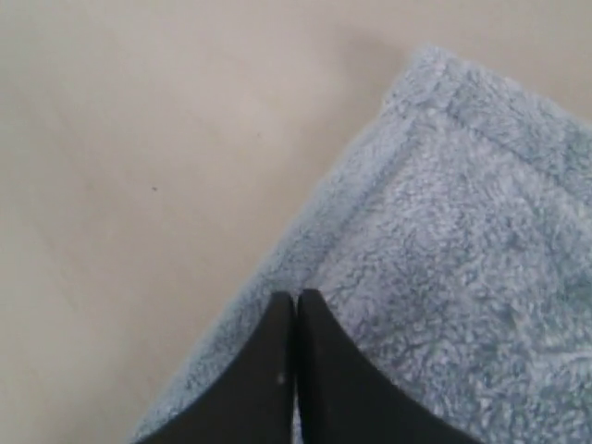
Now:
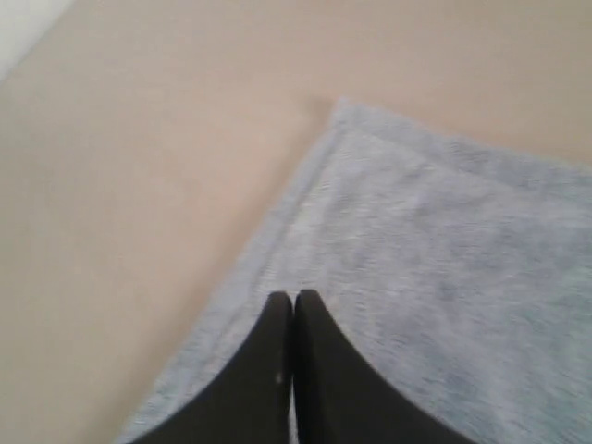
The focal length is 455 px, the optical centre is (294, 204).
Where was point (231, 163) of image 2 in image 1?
[146, 140]
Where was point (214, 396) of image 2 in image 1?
on the gripper
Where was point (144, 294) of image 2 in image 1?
out of view
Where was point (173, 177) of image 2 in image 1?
[37, 149]
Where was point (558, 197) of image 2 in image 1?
out of view
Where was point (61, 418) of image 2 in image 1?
out of view
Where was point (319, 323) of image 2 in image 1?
on the gripper
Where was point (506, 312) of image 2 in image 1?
out of view
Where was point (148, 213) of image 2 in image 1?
out of view
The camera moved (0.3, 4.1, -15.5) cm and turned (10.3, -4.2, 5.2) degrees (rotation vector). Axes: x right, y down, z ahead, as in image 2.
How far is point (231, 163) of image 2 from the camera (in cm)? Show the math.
In image 1: (146, 140)
Lens distortion: small
With the camera's turn undone = (146, 140) rotated by (-10.3, 4.2, -5.2) degrees = (182, 234)
Shift in y = 234 − 163 = 71 px
Pixels from centre = 234 − 204 = 30 px
Depth = (focal length × move down − pixels from centre × move ahead) / shift = (455 × 4.1 − 30 × (-15.5)) / 71 = (1865.5 − (-465)) / 71 = 2330.5 / 71 = 32.8 cm
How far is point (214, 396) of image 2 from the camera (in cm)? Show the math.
In image 1: it moves with the camera, so can't triangulate
Depth by eye ≈ 7.0 cm
